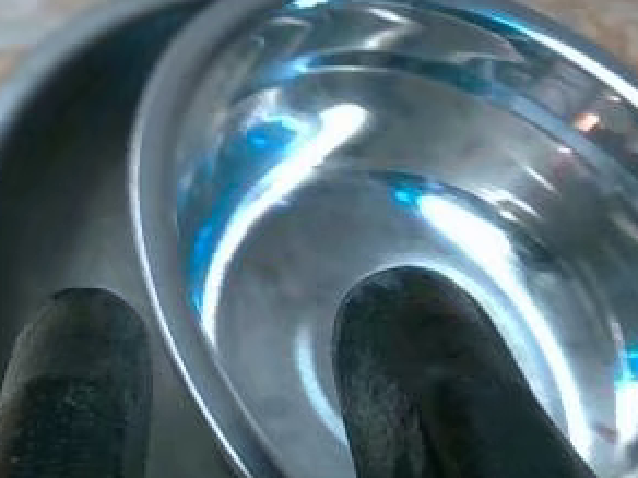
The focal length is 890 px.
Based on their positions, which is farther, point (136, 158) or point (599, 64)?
point (599, 64)

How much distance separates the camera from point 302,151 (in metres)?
0.190

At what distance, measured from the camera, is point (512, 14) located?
19.7 cm

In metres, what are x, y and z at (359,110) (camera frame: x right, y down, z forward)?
(0.008, -0.028, 0.194)

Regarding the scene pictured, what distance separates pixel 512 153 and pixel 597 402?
2.29 inches

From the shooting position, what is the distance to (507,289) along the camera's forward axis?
20.8 cm

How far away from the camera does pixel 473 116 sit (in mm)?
205

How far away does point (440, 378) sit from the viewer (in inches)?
3.12

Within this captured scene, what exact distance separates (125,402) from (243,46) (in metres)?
0.102

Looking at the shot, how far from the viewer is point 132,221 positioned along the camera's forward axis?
12.9 cm

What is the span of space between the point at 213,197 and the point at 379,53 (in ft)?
0.158

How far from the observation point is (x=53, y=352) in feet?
0.268

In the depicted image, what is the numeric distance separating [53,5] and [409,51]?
91 millimetres

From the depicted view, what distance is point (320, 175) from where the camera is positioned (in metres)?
0.193

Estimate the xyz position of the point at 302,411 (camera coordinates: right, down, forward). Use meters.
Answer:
(-0.003, 0.034, 0.172)

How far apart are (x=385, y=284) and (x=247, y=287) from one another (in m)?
0.081

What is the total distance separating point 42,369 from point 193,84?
0.083m

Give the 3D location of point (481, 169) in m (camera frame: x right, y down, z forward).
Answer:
(0.036, -0.016, 0.206)

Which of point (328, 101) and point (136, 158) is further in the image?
point (328, 101)

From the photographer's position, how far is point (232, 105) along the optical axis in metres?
0.170
